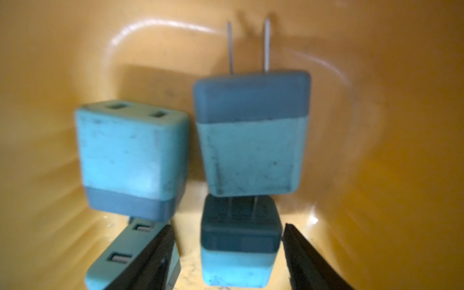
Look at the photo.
How far off are the gripper fingertips from the teal plug at pixel (238,250)? Answer in inches. Answer in a sentence. The separation between the fingertips and the teal plug at pixel (238,250) measures 0.5 in.
